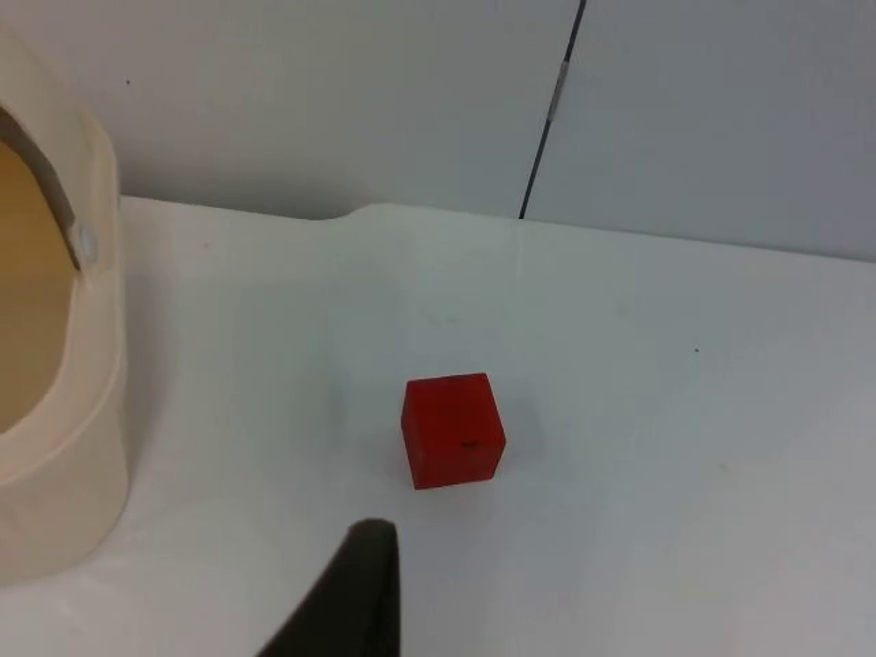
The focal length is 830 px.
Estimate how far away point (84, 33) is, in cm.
53.8
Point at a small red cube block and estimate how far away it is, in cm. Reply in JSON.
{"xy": [452, 424], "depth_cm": 48.1}
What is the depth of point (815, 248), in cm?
67.4
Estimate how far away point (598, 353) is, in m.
0.591
